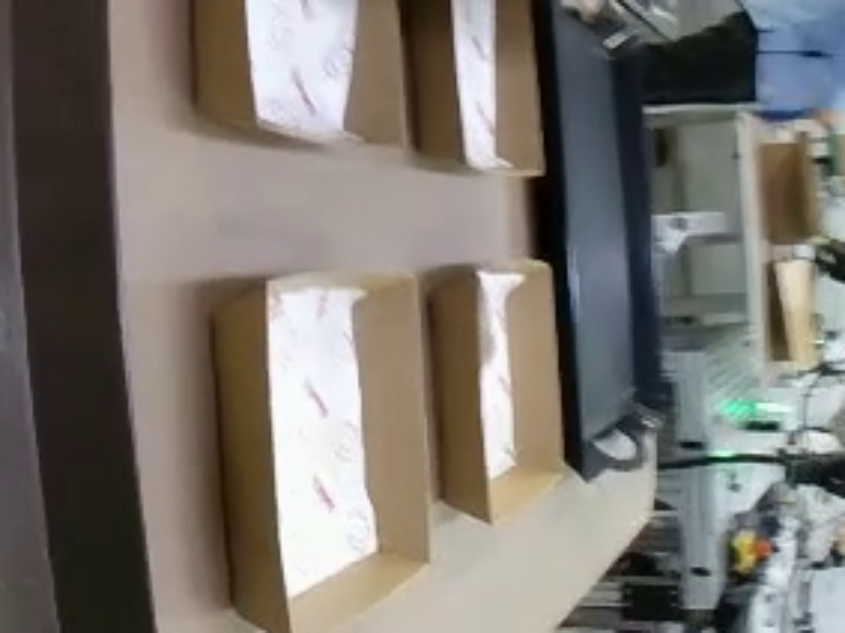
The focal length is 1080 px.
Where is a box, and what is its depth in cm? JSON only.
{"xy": [276, 598], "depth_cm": 42.0}
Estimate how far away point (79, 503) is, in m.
0.332
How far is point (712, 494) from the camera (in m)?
2.425
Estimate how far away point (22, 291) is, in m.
0.325
